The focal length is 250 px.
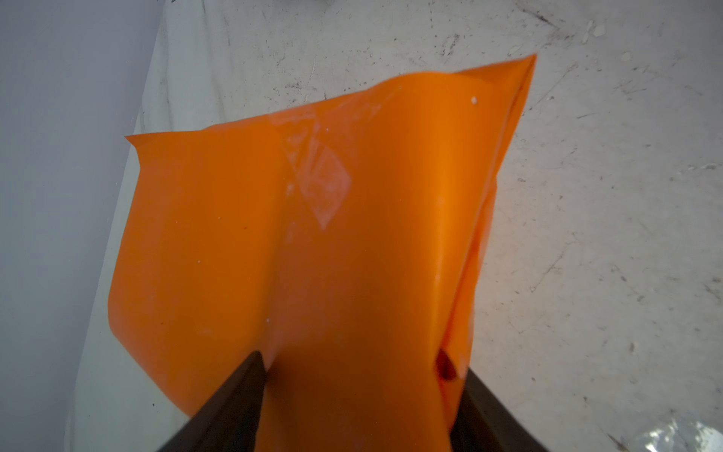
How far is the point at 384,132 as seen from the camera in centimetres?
6.6

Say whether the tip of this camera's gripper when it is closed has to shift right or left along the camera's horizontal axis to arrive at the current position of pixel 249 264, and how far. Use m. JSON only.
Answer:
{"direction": "left", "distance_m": 0.043}

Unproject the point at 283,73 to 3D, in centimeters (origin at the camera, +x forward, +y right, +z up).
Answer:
(23.1, -6.5, 12.7)

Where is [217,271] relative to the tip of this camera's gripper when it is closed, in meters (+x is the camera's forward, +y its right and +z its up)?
(0.020, -0.061, 0.030)

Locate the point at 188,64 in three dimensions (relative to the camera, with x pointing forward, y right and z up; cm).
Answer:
(31.6, -20.6, 18.3)

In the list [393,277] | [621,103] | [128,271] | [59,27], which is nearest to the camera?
[393,277]

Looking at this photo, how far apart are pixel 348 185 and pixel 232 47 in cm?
29.2

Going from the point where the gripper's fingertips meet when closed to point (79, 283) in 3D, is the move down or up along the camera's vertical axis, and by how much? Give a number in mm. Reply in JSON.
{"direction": "down", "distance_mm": 27}

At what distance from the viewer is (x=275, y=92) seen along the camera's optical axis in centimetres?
23.2

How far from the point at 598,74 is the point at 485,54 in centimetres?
5.6

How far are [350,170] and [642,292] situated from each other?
0.132m

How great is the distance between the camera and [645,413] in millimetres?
101

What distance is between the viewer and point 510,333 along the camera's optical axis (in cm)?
12.5

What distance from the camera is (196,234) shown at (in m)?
0.125

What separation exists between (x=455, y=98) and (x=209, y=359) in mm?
130

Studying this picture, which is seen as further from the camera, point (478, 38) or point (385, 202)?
point (478, 38)

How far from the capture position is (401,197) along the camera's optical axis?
0.063m

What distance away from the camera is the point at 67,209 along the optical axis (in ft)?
1.088

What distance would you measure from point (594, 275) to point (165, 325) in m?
0.204

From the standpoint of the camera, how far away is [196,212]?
127mm

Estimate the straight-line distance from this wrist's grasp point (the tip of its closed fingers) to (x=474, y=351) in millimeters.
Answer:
74

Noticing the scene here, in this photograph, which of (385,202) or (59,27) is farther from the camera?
(59,27)

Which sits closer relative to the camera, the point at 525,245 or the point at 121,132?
the point at 525,245

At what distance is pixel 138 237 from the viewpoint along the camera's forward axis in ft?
0.486

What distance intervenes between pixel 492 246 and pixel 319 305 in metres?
0.101

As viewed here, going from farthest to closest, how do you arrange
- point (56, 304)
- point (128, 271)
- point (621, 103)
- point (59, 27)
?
point (56, 304) > point (59, 27) > point (128, 271) > point (621, 103)

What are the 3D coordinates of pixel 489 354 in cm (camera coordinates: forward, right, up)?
(12.8, 6.8, -6.2)
